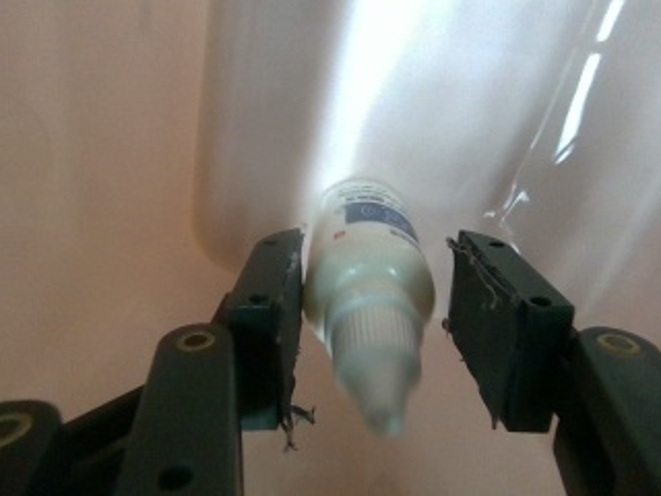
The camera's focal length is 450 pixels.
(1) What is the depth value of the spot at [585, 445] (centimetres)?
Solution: 6.3 centimetres
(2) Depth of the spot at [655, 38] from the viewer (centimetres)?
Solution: 11.7 centimetres
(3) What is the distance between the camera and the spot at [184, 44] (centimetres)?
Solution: 12.6 centimetres
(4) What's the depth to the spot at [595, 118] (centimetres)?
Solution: 12.8 centimetres
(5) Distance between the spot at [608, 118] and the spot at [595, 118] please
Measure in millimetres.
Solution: 3 millimetres
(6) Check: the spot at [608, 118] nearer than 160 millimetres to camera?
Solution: Yes
